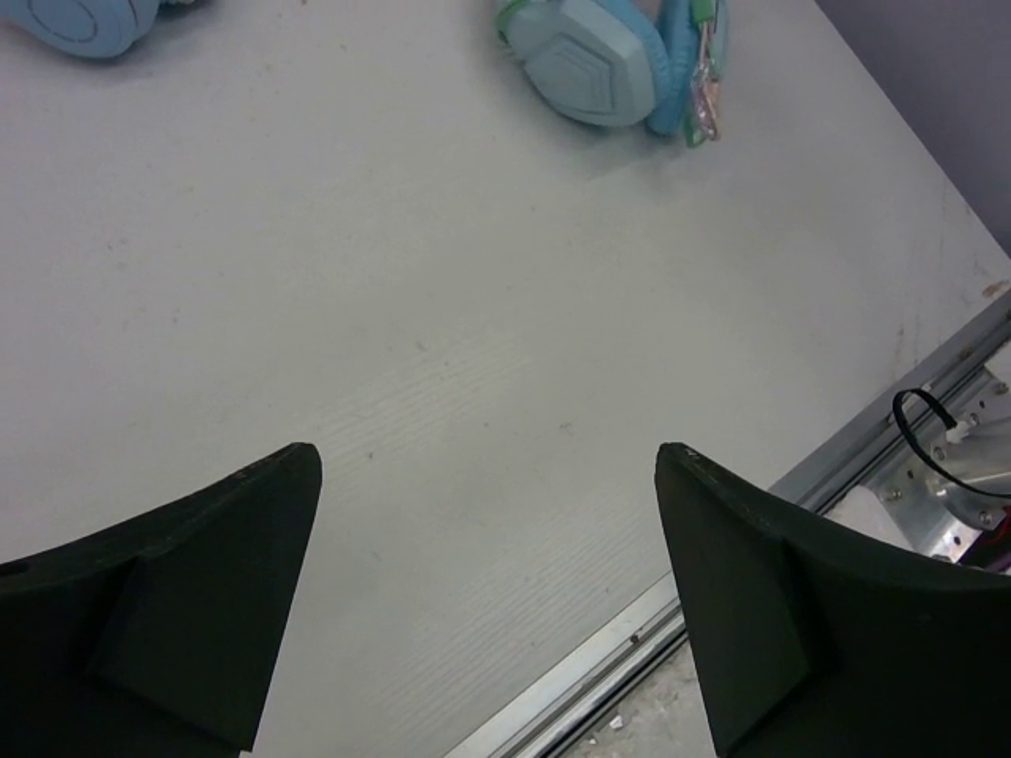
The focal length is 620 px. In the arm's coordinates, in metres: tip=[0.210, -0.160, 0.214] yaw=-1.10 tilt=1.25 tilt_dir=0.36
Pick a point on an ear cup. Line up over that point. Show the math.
Ear cup: pixel (675, 24)
Spot straight below the gripper: (379, 545)
Error right in the image ≈ 0.177 m
Error up in the image ≈ 0.363 m
Image right, in the arm's axes = (cos(yaw), sin(yaw)) = (cos(-1.10), sin(-1.10)) = (0.454, -0.891)
Image up, in the arm's axes = (-sin(yaw), cos(yaw)) = (0.891, 0.454)
Move = error right * image right + error up * image up = 0.177 * (0.454, -0.891) + 0.363 * (0.891, 0.454) = (0.404, 0.007) m
Target = tip + move = (0.210, -0.160) + (0.404, 0.007) = (0.614, -0.153) m
Length of the move = sqrt(0.404^2 + 0.007^2) = 0.404 m
Lined up to begin with (within 0.02 m)? 0.404 >= 0.02, so no
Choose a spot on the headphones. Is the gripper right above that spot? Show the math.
Headphones: pixel (608, 67)
Spot straight below the gripper: (379, 545)
Error right in the image ≈ 0.129 m
Error up in the image ≈ 0.324 m
Image right, in the arm's axes = (cos(yaw), sin(yaw)) = (cos(-1.10), sin(-1.10)) = (0.454, -0.891)
Image up, in the arm's axes = (-sin(yaw), cos(yaw)) = (0.891, 0.454)
Move = error right * image right + error up * image up = 0.129 * (0.454, -0.891) + 0.324 * (0.891, 0.454) = (0.347, 0.032) m
Target = tip + move = (0.210, -0.160) + (0.347, 0.032) = (0.557, -0.128) m
Length of the move = sqrt(0.347^2 + 0.032^2) = 0.348 m
Lined up (within 0.02 m)? 0.348 >= 0.02, so no
